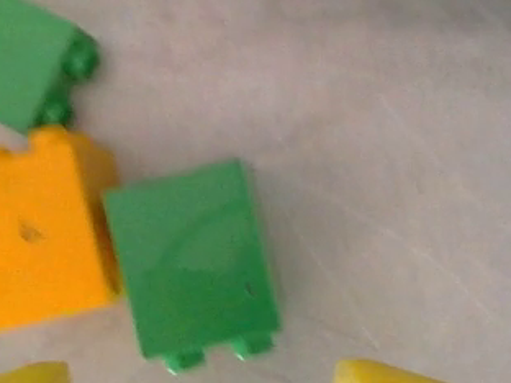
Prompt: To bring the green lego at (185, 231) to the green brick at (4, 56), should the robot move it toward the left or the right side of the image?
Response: Left.

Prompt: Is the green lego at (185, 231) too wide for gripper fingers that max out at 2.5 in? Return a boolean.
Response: False

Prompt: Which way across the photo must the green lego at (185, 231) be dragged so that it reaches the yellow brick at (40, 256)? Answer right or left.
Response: Left.

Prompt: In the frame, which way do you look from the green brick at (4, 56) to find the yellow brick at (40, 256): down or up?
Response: Down.

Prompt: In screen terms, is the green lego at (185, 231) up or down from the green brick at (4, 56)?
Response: Down.

